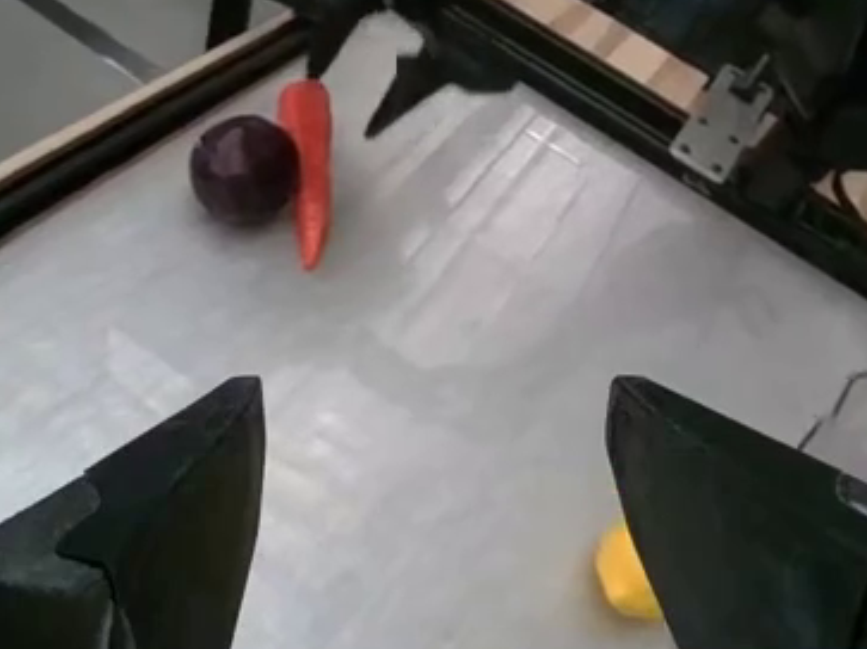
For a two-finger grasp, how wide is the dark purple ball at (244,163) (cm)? 6.3 cm
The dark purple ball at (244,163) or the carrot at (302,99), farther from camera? The carrot
